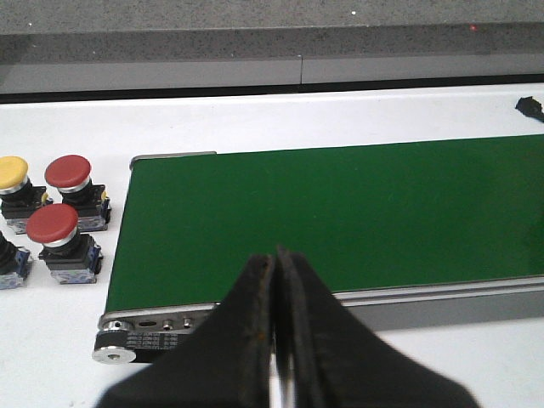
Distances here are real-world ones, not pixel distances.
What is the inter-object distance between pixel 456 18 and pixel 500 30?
6.1 cm

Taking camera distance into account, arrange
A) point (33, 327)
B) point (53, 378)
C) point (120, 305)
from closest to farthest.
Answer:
point (120, 305) < point (53, 378) < point (33, 327)

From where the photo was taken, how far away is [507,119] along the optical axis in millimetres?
534

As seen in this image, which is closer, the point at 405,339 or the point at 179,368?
the point at 179,368

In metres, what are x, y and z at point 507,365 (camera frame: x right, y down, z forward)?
(0.181, 0.139, 0.324)

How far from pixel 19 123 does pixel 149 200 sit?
0.287 m

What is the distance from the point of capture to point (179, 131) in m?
0.518

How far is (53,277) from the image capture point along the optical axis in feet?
1.236

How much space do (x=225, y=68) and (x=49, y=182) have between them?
270mm

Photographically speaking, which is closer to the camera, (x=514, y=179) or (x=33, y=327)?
(x=33, y=327)

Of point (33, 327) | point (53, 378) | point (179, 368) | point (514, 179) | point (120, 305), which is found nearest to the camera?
point (179, 368)

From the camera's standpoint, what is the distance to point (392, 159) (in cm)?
38.6

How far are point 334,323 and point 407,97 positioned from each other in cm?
54.0

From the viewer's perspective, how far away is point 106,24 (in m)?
0.500

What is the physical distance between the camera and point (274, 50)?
0.523m

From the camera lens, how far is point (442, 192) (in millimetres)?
358

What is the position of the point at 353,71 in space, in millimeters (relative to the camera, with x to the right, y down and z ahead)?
(108, -152, 561)

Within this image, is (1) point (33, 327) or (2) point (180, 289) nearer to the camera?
(2) point (180, 289)

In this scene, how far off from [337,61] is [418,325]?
345 millimetres

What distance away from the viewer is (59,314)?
0.353m

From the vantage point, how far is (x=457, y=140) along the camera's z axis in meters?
0.403

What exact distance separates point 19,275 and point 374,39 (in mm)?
457

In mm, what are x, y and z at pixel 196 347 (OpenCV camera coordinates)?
(-12, 26, 67)
